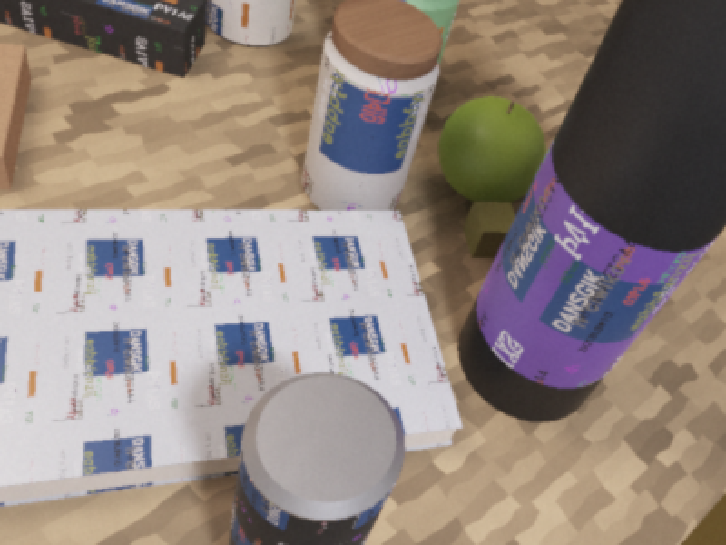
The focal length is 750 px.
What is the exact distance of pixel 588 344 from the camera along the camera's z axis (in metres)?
0.357

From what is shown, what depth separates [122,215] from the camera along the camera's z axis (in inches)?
17.22

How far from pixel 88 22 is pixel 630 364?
0.420 meters

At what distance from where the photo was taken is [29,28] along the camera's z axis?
1.790 feet

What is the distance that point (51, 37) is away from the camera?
54.7cm

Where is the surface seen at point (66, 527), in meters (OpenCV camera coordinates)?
(-0.126, 0.111, 0.349)

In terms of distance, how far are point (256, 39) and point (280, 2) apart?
3.3cm

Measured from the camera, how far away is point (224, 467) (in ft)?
1.213

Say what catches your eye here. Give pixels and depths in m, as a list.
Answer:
- book [171, 342]: 0.392 m
- bottle [670, 133]: 0.262 m

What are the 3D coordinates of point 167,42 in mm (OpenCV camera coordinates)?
(-125, -152, 529)

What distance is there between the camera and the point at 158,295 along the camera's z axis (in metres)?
0.408

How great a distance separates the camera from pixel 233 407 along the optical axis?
0.374 m

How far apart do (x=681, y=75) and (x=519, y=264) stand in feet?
0.433

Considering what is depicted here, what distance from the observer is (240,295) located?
1.368 ft
